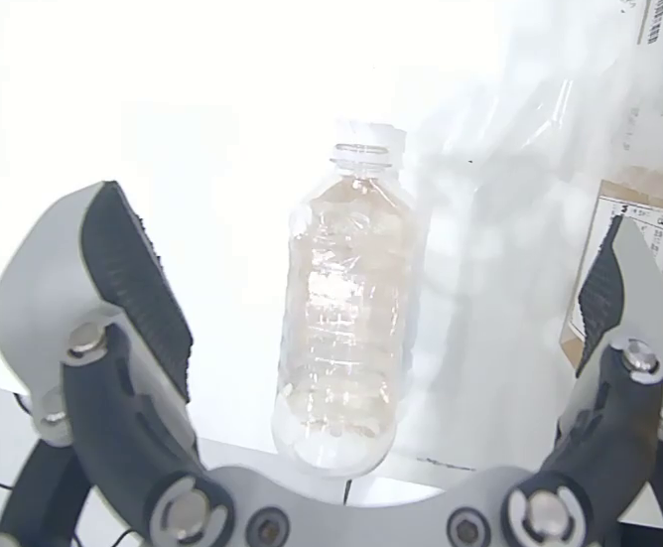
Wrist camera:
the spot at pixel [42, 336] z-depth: 9.1 cm.
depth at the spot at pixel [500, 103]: 24.6 cm.
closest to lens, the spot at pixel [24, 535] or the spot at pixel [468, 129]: The spot at pixel [24, 535].
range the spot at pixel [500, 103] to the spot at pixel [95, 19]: 23.9 cm.
